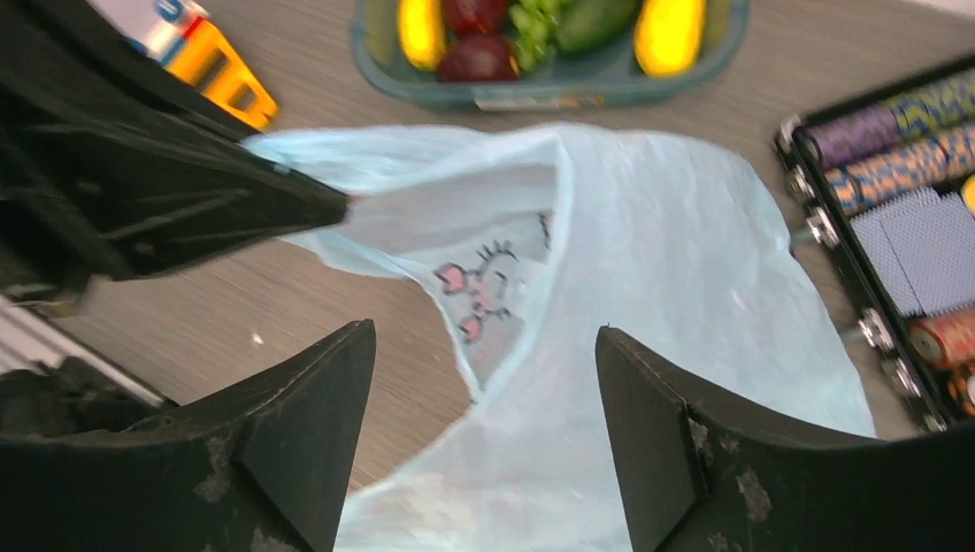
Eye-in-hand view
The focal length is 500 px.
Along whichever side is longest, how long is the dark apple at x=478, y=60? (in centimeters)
I'd put the dark apple at x=478, y=60 at 7 centimeters.

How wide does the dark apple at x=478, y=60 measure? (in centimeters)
4 centimeters

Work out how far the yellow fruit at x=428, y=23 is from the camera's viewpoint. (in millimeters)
Estimated at 517 millimeters.

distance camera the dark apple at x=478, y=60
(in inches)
The camera is 19 inches from the dark apple at x=478, y=60.

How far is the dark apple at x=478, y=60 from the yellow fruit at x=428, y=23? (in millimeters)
I'd say 92 millimeters.

